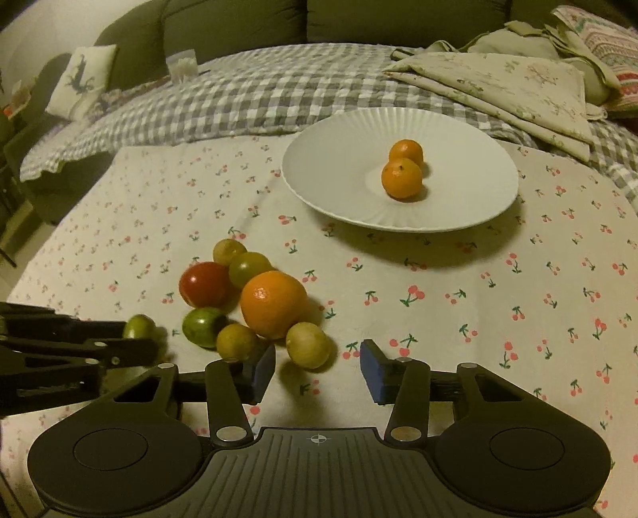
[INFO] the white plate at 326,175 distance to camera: 26 centimeters
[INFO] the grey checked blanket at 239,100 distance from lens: 38 centimeters
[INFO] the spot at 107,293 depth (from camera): 24 centimeters
